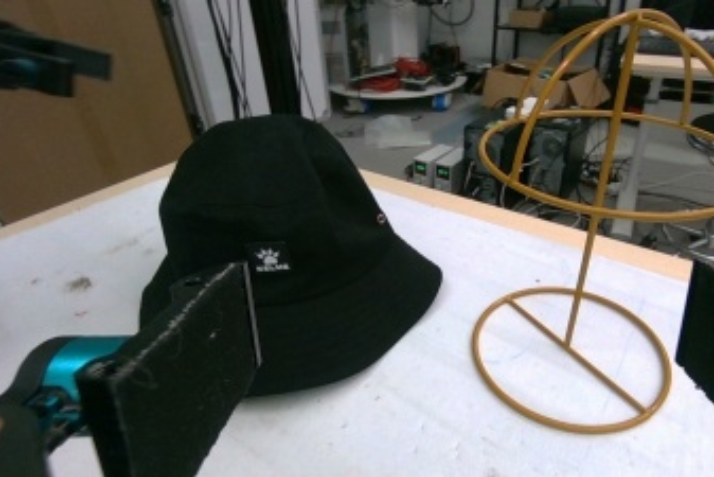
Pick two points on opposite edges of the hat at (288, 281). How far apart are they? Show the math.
True span ≈ 22.3 cm
Edge pixels: (176, 169), (371, 364)
Span in pixels = √((371 - 176)² + (364 - 169)²) = 276 px
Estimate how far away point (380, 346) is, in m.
0.381
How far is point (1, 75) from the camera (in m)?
0.293
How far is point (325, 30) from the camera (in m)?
2.906
